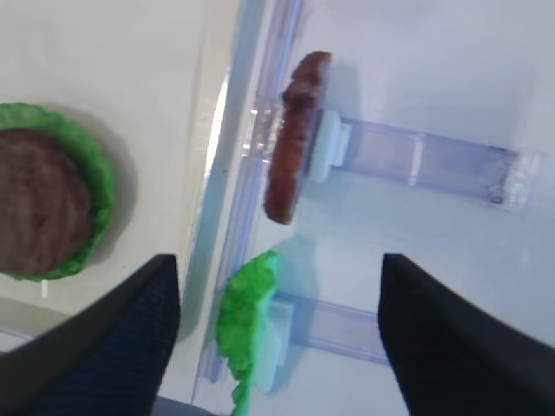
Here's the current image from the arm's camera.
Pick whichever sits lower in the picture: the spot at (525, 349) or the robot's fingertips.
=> the spot at (525, 349)
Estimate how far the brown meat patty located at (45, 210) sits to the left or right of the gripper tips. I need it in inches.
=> 5.4 in left
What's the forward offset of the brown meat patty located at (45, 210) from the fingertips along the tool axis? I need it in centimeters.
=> 12.6 cm
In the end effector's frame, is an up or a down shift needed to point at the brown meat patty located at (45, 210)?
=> down
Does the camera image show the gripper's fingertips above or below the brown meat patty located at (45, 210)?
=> below
